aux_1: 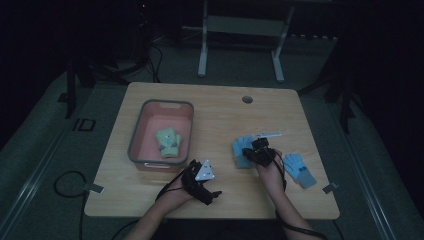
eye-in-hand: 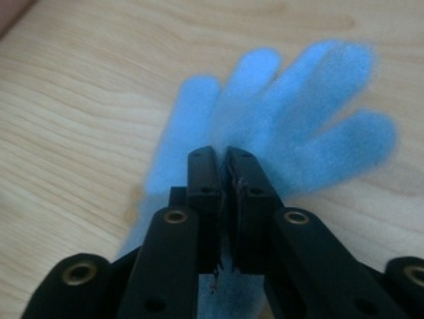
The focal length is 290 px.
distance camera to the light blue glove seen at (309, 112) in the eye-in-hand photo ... 13.9 cm
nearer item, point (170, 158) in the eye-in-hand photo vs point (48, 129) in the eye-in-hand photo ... point (170, 158) in the eye-in-hand photo
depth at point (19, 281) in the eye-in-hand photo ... 13.1 cm
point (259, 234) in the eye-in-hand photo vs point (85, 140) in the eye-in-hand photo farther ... point (85, 140) in the eye-in-hand photo
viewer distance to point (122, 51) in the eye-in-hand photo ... 18.5 cm
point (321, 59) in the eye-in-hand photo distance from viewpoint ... 16.5 cm
